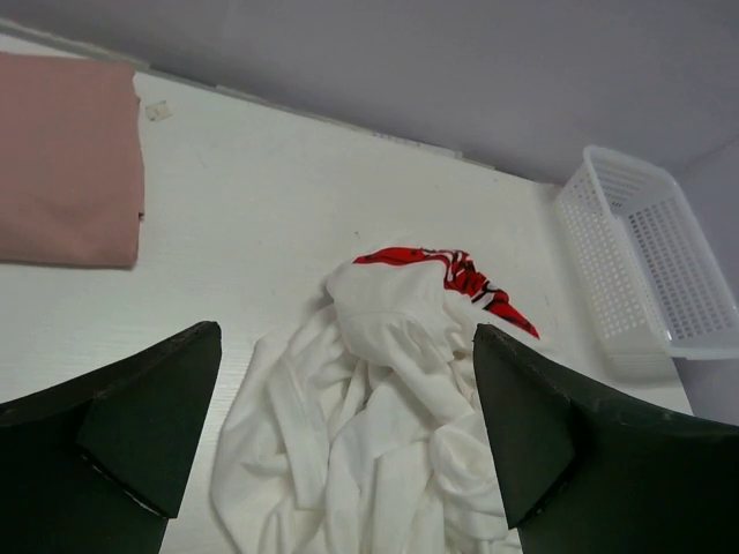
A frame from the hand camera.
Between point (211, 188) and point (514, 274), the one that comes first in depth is point (211, 188).
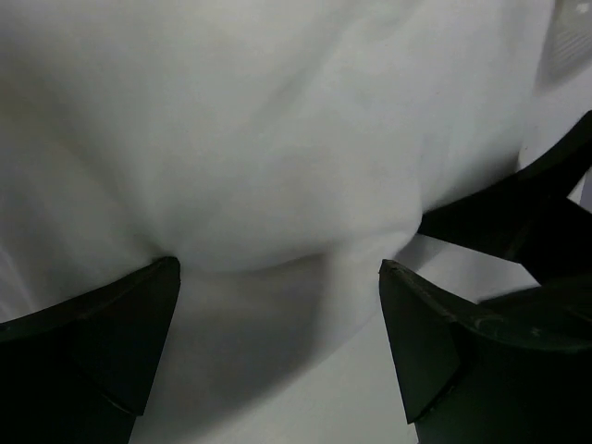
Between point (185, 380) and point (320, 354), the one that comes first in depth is point (185, 380).
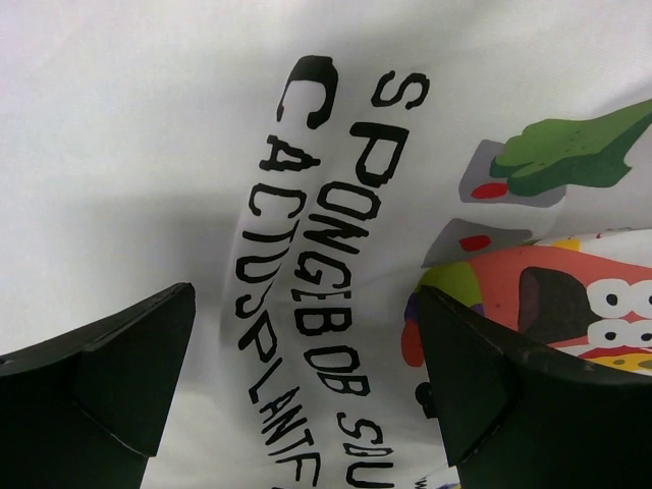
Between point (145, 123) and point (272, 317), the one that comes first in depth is point (145, 123).
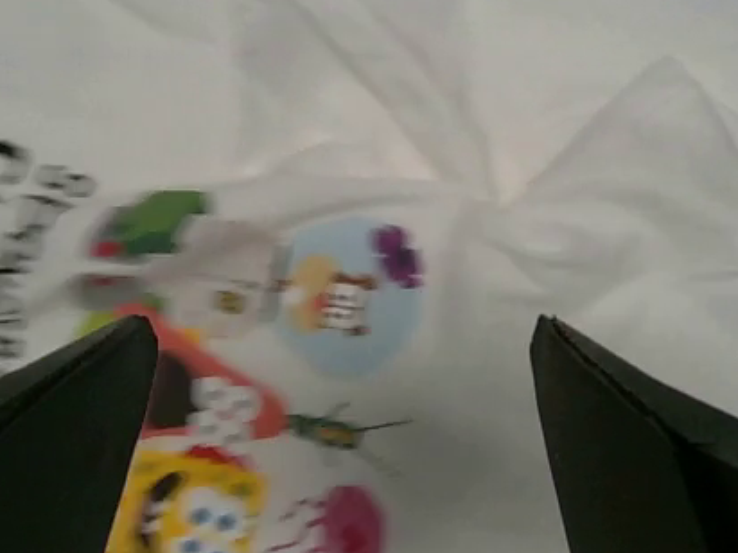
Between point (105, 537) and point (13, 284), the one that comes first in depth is point (105, 537).
